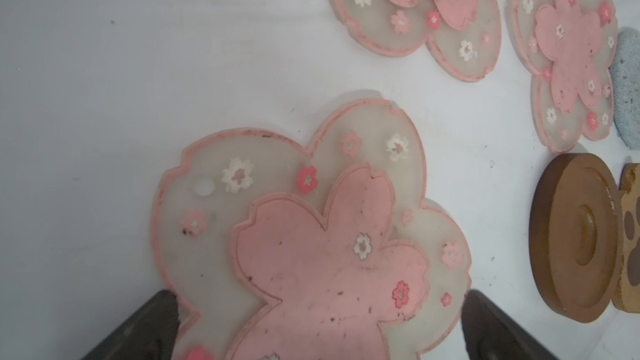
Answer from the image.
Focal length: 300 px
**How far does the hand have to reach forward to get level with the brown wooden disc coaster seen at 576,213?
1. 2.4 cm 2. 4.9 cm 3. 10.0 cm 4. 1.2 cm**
3. 10.0 cm

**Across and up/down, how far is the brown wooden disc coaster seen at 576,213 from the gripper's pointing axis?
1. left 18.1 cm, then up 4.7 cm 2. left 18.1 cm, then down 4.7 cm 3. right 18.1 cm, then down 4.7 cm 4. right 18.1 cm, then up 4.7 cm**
3. right 18.1 cm, then down 4.7 cm

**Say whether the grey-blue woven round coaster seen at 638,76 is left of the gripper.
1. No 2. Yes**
1. No

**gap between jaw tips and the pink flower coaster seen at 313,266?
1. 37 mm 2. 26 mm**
2. 26 mm

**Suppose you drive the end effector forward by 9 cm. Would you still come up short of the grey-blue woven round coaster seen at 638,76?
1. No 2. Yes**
2. Yes

